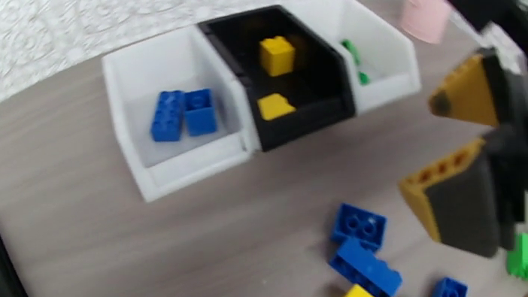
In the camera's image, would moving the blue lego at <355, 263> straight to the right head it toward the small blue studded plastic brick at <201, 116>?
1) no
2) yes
1
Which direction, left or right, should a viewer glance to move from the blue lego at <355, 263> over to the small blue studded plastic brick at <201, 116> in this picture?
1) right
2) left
2
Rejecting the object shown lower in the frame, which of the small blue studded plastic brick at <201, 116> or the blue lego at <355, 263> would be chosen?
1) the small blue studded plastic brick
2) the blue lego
1
